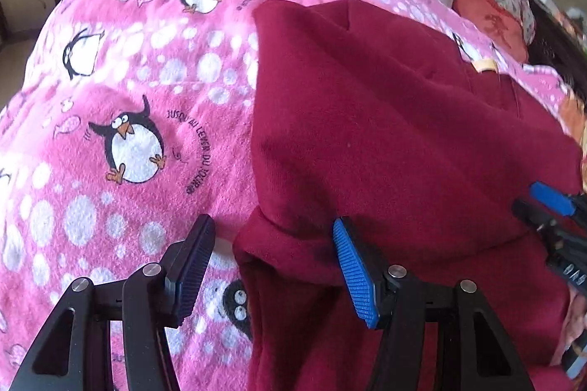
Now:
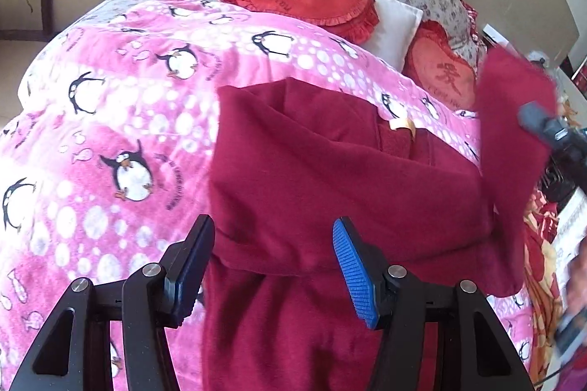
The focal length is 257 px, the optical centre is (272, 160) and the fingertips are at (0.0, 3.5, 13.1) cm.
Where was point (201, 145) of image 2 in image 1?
[236, 94]
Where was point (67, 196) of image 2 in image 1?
[44, 186]
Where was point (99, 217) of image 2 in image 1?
[85, 212]
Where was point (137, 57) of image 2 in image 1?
[143, 0]
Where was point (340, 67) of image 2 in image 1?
out of view
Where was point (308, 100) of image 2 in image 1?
[382, 27]
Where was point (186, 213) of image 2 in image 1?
[216, 197]
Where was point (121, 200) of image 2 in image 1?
[116, 184]
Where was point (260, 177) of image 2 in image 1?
[333, 129]
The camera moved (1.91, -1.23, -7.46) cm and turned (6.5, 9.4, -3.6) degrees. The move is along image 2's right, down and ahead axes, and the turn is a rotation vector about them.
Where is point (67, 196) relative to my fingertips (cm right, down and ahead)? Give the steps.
Match in image 1: (44, 186)
Lens distortion: too large to triangulate
Depth by eye ≈ 14.7 cm
Right of the camera ≈ -15.5 cm
Down from the camera ≈ 2.7 cm
Offset = (right, down, depth) - fingertips = (-15.5, 2.7, 14.7) - (0.0, 3.5, 13.1) = (-15.5, -0.8, 1.6) cm
Between the fingers? no
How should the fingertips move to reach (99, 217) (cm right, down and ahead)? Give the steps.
Match in image 1: (85, 212)
Lens distortion: noticeable, but triangulation still works here
Without the rotation = (85, 212) rotated by (-6.5, -9.4, 3.6) degrees = (-1, 238)
Shift in x = -1 - 99 = -100 px
Pixels from centre = -1 - 272 = -273 px
Depth = (focal length * move right - pixels from centre * move ahead) / shift = (257 * 1.91 - (-273) * (-7.46)) / (-100) = (490.87 - 2036.58) / (-100) = -1545.71 / (-100) = 15.5 cm
Right of the camera ≈ -12.8 cm
Down from the camera ≈ 4.2 cm
Offset = (right, down, depth) - fingertips = (-12.8, 4.2, 15.5) - (0.0, 3.5, 13.1) = (-12.8, 0.7, 2.4) cm
Between the fingers? no
